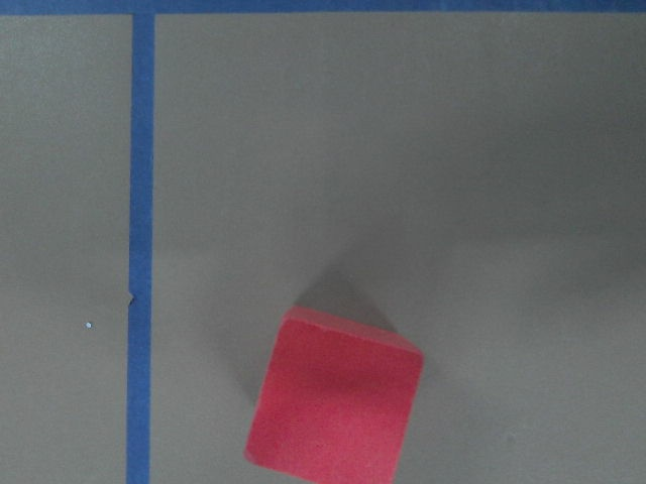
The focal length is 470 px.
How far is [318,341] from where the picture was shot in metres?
0.160

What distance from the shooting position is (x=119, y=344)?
20.5 centimetres

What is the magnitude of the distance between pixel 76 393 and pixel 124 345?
2.9 centimetres

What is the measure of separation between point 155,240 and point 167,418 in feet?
0.256

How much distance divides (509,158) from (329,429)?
140mm

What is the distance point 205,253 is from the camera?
0.682ft

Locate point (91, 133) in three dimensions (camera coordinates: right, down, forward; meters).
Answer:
(-0.104, -0.050, 0.210)

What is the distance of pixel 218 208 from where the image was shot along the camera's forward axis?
209 mm

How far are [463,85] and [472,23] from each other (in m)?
0.030

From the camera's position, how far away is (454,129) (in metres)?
0.212

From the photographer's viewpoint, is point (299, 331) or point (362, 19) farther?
point (362, 19)

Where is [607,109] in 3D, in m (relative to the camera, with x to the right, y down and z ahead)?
(0.130, -0.061, 0.213)

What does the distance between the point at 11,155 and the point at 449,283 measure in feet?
0.670

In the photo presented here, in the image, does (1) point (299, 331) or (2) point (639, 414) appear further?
(2) point (639, 414)

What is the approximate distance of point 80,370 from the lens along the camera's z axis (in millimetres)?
204

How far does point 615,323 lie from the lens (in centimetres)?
20.8

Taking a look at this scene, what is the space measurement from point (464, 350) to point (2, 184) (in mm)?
219

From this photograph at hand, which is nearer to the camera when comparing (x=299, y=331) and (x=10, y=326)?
(x=299, y=331)

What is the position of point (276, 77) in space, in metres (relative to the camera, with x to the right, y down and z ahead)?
(-0.021, -0.076, 0.213)

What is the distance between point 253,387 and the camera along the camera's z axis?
0.672 feet

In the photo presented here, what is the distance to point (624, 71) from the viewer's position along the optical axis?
214 millimetres
